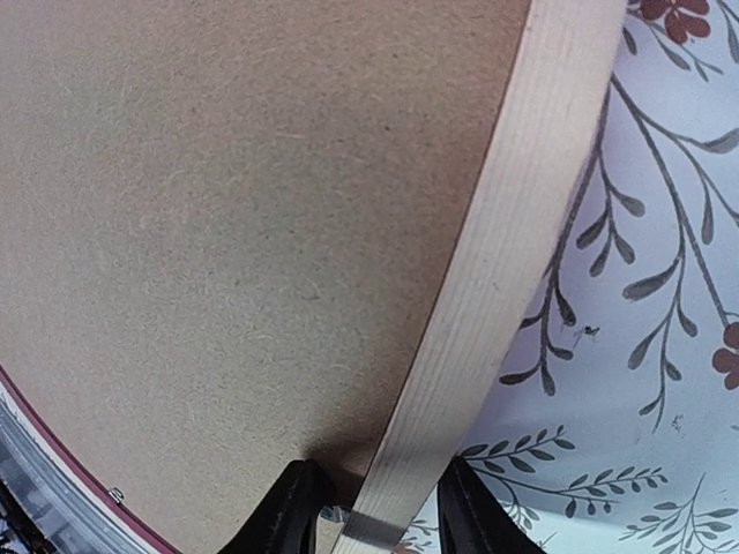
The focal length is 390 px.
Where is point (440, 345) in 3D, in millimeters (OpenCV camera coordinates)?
(13, 14, 75)

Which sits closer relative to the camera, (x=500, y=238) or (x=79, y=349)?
(x=500, y=238)

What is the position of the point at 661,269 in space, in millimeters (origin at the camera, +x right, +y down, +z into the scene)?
(59, -1, 65)

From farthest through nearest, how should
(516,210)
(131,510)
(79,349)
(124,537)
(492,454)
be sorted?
(124,537), (131,510), (79,349), (492,454), (516,210)

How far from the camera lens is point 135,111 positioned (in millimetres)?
94

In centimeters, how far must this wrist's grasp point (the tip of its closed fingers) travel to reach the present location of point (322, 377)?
3.0

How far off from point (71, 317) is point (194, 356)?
71 millimetres

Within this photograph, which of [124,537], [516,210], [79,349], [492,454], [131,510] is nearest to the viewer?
[516,210]

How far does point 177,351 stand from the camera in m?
0.108

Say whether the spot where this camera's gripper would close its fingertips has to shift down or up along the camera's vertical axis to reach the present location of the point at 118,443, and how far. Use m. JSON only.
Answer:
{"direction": "down", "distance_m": 0.021}

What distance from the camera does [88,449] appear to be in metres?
0.151

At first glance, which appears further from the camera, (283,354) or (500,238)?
(283,354)

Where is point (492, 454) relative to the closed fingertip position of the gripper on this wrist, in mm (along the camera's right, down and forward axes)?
(29, -8, -5)

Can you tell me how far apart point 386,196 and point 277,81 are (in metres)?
0.037

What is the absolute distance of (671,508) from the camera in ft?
0.242

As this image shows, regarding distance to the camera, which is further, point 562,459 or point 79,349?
point 79,349

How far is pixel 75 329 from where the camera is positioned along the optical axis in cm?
12.6

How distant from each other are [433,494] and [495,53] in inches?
4.32

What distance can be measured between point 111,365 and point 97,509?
0.720ft

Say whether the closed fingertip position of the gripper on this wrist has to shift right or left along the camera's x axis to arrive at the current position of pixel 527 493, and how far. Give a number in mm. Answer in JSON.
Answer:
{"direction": "right", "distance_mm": 40}

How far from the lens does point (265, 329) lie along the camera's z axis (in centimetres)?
9.6

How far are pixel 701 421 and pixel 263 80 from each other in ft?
0.435

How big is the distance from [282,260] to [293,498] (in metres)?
0.054

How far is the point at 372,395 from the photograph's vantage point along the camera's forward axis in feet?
0.300

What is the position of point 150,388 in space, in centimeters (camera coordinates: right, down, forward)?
(-7.6, 3.9, 11.7)

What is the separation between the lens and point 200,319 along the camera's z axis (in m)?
0.102

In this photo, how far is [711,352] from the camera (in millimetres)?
64
